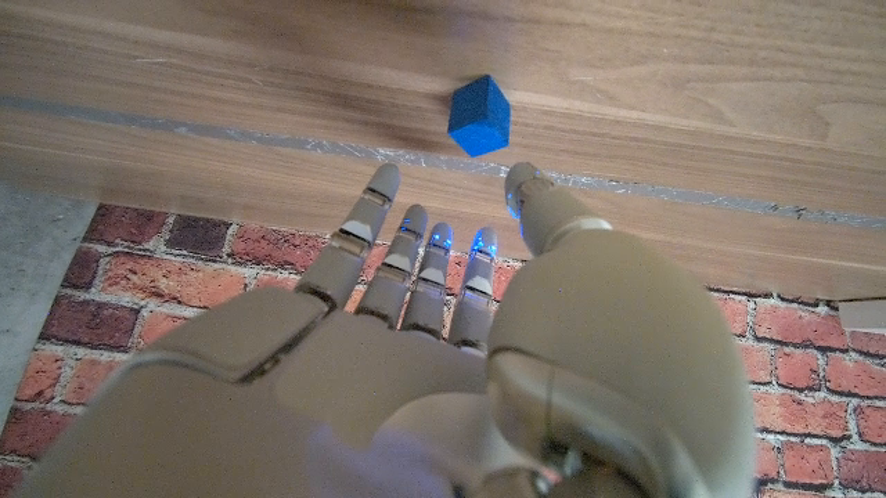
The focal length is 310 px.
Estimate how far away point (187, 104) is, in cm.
21.3
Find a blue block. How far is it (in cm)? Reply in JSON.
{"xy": [481, 114], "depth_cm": 15.9}
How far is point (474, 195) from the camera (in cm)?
30.2
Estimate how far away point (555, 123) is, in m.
0.191
